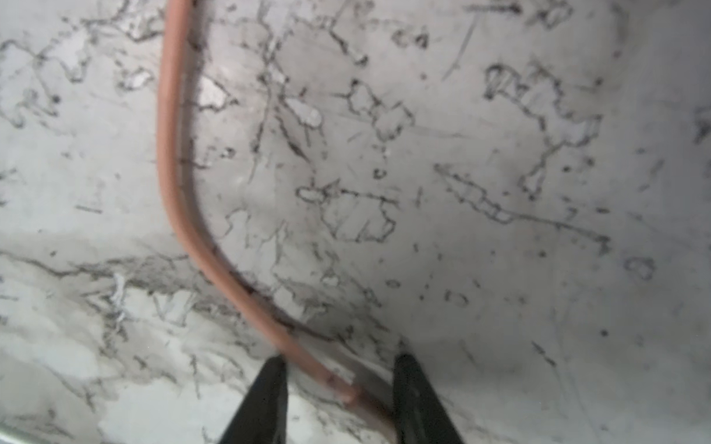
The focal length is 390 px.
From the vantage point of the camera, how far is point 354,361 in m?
0.101

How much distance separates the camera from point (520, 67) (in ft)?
0.207

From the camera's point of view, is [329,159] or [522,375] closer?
[329,159]

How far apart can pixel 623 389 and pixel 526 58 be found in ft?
0.261

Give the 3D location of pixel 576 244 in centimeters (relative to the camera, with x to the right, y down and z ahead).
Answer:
(4.3, 0.3, 8.0)

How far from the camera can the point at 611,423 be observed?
0.351 feet

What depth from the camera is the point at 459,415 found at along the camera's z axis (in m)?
0.109

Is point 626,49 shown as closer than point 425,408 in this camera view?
Yes

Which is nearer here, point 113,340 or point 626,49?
point 626,49

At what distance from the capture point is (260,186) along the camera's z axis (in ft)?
0.252

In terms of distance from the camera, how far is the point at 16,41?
0.210ft

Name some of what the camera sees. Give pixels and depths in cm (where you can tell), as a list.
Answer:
- table [582, 125]: 6.8 cm
- thin pink cable [174, 95]

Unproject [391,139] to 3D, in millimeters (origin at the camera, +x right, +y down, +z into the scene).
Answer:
(6, -14, 71)

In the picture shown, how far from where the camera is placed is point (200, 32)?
6.2cm

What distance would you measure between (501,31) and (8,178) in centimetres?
10.0

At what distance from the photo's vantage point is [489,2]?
58 mm

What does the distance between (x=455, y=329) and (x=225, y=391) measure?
63 mm
